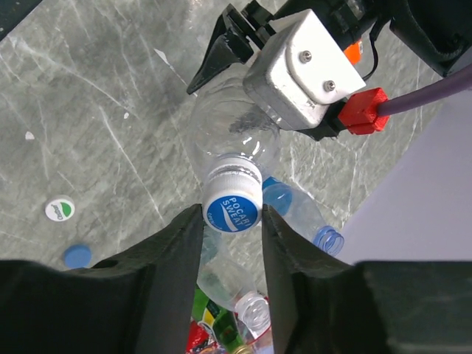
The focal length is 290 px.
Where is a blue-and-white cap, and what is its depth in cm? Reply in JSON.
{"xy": [231, 203], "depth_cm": 13.5}
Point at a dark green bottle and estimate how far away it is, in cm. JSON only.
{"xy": [215, 318], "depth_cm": 41.8}
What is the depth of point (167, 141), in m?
0.41
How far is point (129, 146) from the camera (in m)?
0.38
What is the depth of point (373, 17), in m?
0.19
